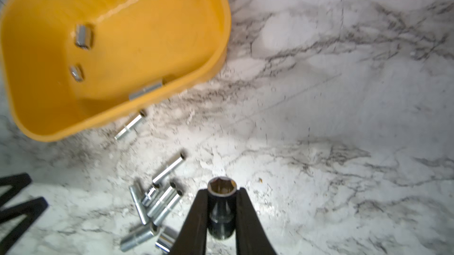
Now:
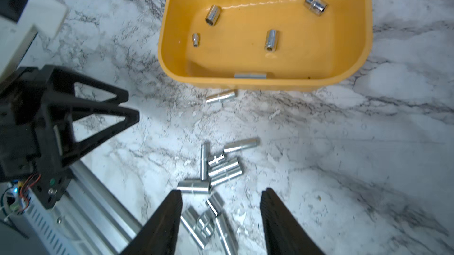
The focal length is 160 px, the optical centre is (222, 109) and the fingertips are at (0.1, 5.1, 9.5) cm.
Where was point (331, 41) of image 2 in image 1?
[213, 14]
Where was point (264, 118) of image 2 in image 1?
[182, 126]
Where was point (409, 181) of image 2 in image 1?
[326, 123]
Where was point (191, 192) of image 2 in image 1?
[136, 244]
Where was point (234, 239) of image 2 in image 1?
out of view
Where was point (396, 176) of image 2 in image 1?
[315, 124]
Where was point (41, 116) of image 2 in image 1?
out of view
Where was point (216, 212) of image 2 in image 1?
[168, 249]
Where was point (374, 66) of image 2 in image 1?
[262, 24]
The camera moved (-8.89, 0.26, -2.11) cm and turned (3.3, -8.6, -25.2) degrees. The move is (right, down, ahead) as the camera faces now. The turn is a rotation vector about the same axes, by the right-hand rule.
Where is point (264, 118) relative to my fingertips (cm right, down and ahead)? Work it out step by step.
Match in image 1: (182, 126)
Lens distortion: small
With the camera's turn undone = (182, 126) rotated by (-3.3, 8.6, 25.2) degrees = (201, 121)
Parallax in x = 201 - 264 = -63 px
Pixels from centre = 201 - 222 = -21 px
Depth = (focal length * move right - pixels from centre * move ahead) / parallax = (160 * (-8.89) - (-21) * (-2.11)) / (-63) = (-1422.4 - 44.31) / (-63) = -1466.71 / (-63) = 23.3 cm
Right of the camera = (x - centre x) * depth / focal length = (264 - 222) * 23.3 / 160 = 6.1 cm
Down from the camera = (y - centre y) * depth / focal length = (118 - 109) * 23.3 / 160 = 1.3 cm
Offset = (right, down, depth) - fingertips = (6.1, 1.3, 23.3) - (0.1, 5.1, 9.5) = (6.0, -3.8, 13.8) cm
Would the fingertips close on that exact spot? no
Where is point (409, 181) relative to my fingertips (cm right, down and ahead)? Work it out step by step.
Match in image 1: (326, 123)
Lens distortion: small
With the camera's turn undone = (326, 123) rotated by (-3.3, 8.6, 25.2) degrees = (344, 189)
Parallax in x = 344 - 409 = -65 px
Pixels from centre = 344 - 222 = 122 px
Depth = (focal length * move right - pixels from centre * move ahead) / parallax = (160 * (-8.89) - 122 * (-2.11)) / (-65) = (-1422.4 - (-257.42)) / (-65) = -1164.98 / (-65) = 17.9 cm
Right of the camera ~ 21.0 cm
Down from the camera ~ 7.5 cm
Offset = (right, down, depth) - fingertips = (21.0, 7.5, 17.9) - (0.1, 5.1, 9.5) = (20.9, 2.4, 8.4) cm
Would the fingertips close on that exact spot? no
